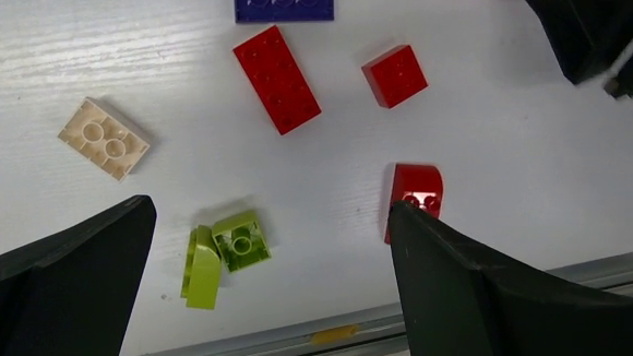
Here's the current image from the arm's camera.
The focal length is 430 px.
Q: To place the beige lego at (x=95, y=133) at the red lego at (x=265, y=58), which direction across the image would it travel, left or right? Return JSON.
A: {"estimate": "right"}
Q: Relative to the beige lego at (x=95, y=133), which way is the lime green lego at (x=238, y=237) in the photo: right or left? Return JSON.
A: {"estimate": "right"}
Q: From this view, does the red lego at (x=265, y=58) appear narrower than 3 inches? Return JSON.
A: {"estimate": true}
